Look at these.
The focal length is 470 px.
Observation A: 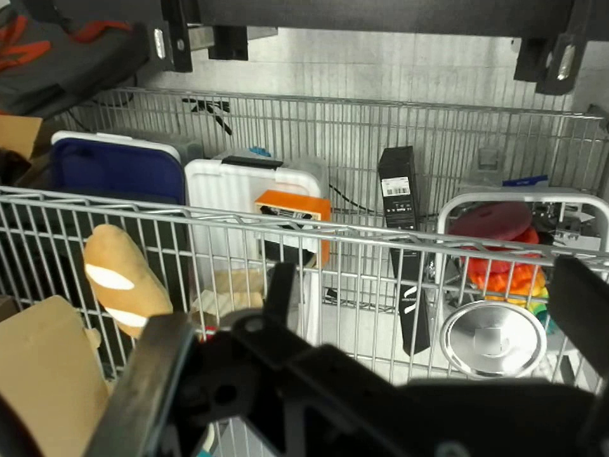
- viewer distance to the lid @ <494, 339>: 45.5 centimeters
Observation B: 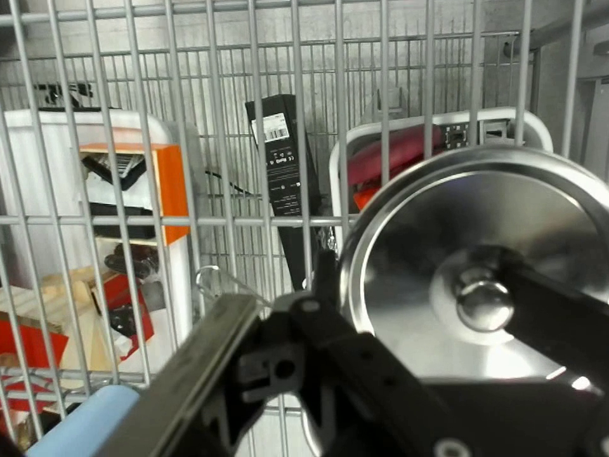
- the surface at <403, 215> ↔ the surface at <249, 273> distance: 78.2 centimeters
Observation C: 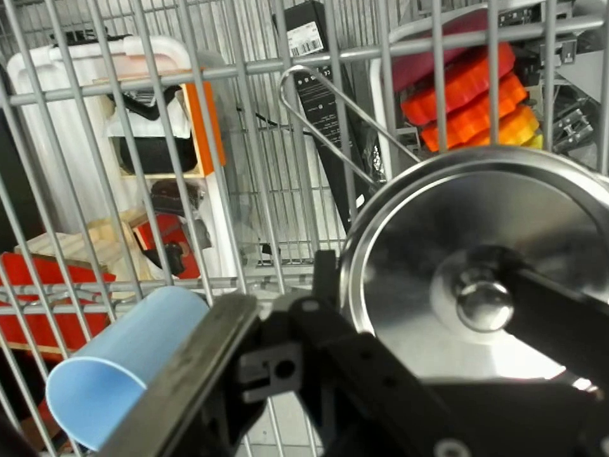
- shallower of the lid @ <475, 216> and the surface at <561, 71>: The lid @ <475, 216>
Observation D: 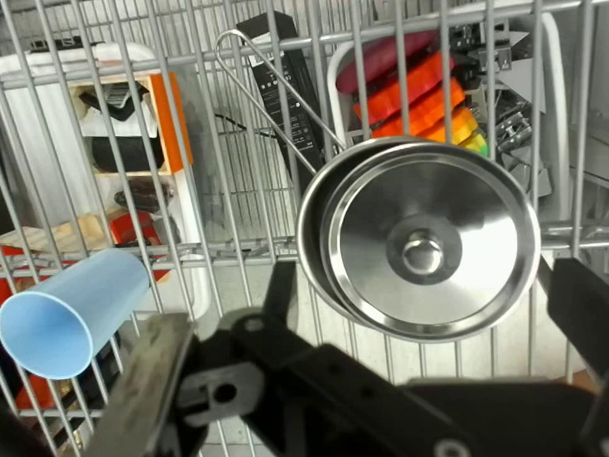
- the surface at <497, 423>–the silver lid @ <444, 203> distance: 14.3 centimeters
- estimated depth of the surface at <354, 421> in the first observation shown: 7.8 centimeters
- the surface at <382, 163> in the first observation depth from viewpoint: 94.4 centimeters
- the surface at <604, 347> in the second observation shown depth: 9.4 centimeters
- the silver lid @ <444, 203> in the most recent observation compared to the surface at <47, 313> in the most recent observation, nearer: The silver lid @ <444, 203> in the most recent observation
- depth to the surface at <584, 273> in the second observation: 16.0 centimeters
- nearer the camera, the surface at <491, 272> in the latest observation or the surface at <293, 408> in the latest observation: The surface at <293, 408> in the latest observation
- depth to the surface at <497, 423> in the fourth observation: 8.3 centimeters
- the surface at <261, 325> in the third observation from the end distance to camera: 11.9 centimeters
